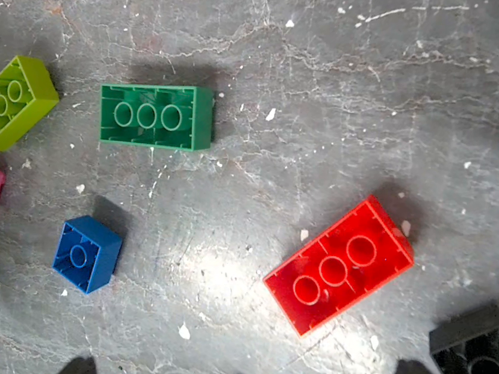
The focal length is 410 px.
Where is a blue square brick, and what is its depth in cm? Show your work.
Pixel: (86, 253)
Endpoints: (57, 245), (117, 263)
Size in the image = sqrt((117 - 57)^2 + (263 - 245)^2) = 63 px
Physical size: about 4.1 cm
Depth = focal length * physical size / size in the image = 410 * 4.1 / 63 = 26.7 cm
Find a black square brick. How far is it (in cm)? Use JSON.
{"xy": [490, 372], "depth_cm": 16.8}
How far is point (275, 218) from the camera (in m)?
0.225
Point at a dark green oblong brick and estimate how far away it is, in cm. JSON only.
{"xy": [157, 115], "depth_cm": 22.4}
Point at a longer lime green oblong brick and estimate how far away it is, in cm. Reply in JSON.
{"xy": [12, 101], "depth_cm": 26.8}
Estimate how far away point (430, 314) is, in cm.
19.6
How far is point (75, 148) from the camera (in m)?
0.279
